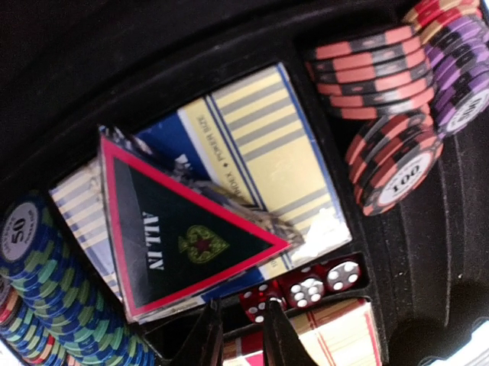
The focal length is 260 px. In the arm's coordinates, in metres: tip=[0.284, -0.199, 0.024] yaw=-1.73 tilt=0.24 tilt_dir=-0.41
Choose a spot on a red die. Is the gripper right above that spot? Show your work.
Red die: pixel (254, 299)
Where the gripper would land: (242, 307)
Offset right in the image ≈ 0.004 m
Offset up in the image ≈ 0.004 m
Image right, in the arm's axes = (cos(yaw), sin(yaw)) = (cos(-1.73), sin(-1.73)) = (-0.159, -0.987)
Image up, in the arm's axes = (-sin(yaw), cos(yaw)) = (0.987, -0.159)
Move = offset right * image right + offset up * image up = 0.004 * (-0.159, -0.987) + 0.004 * (0.987, -0.159) = (0.003, -0.005) m
Target = tip + move = (0.284, -0.199) + (0.003, -0.005) = (0.287, -0.204) m
Distance to move = sqrt(0.003^2 + (-0.005)^2) = 0.006 m
Lined up (within 0.02 m)? 0.006 < 0.02, so yes
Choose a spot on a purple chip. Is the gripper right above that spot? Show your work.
Purple chip: pixel (464, 108)
Where the gripper would land: (242, 307)
Offset right in the image ≈ 0.084 m
Offset up in the image ≈ 0.080 m
Image right, in the arm's axes = (cos(yaw), sin(yaw)) = (cos(-1.73), sin(-1.73)) = (-0.159, -0.987)
Image up, in the arm's axes = (-sin(yaw), cos(yaw)) = (0.987, -0.159)
Move = offset right * image right + offset up * image up = 0.084 * (-0.159, -0.987) + 0.080 * (0.987, -0.159) = (0.066, -0.096) m
Target = tip + move = (0.284, -0.199) + (0.066, -0.096) = (0.350, -0.295) m
Distance to move = sqrt(0.066^2 + (-0.096)^2) = 0.116 m
Lined up (within 0.02 m)? 0.116 >= 0.02, so no
